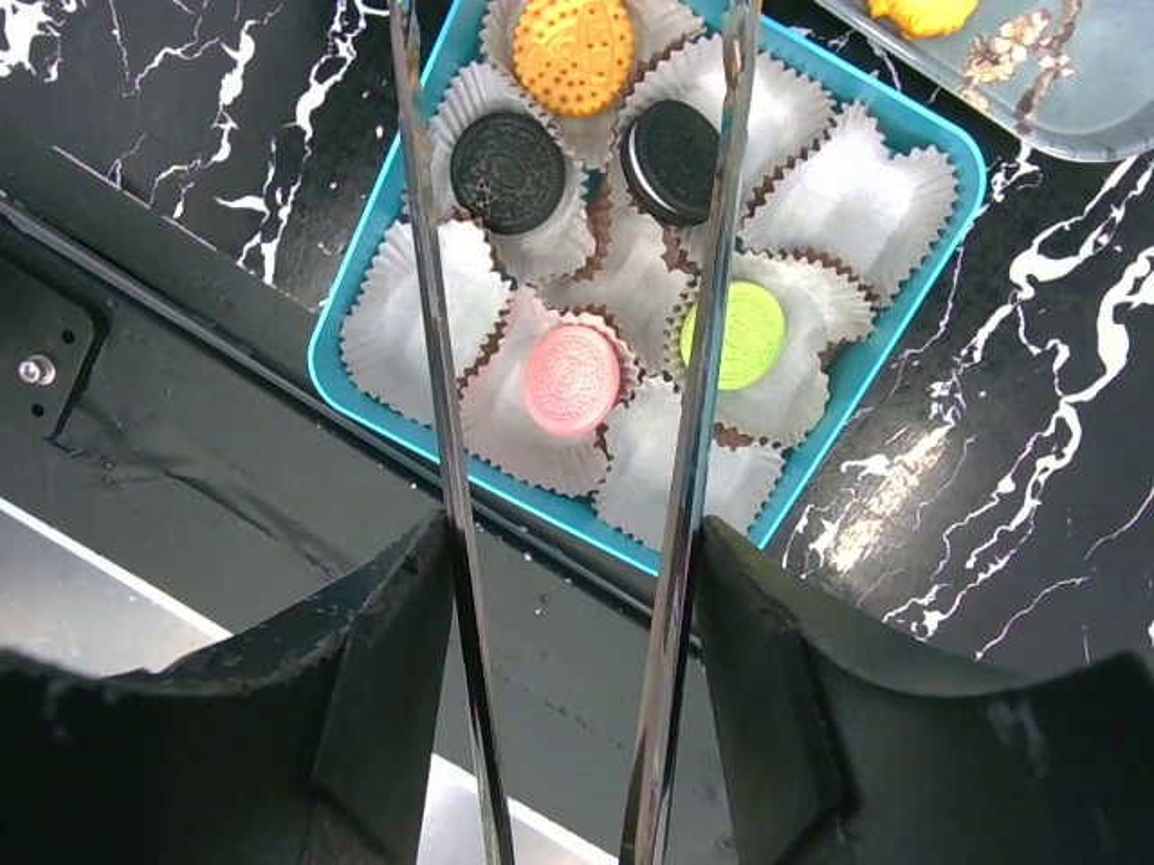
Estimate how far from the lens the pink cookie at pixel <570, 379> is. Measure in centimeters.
It's about 28.5 centimeters away.

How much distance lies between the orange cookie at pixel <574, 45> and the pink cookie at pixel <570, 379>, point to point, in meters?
I'd say 0.124 meters.

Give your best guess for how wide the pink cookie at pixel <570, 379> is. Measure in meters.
Approximately 0.038 meters.

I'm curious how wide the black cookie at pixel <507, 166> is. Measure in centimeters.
Just about 4.6 centimeters.

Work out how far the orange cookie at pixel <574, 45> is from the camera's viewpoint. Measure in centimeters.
It's about 26.1 centimeters away.

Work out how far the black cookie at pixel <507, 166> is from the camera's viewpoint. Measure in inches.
10.7 inches.

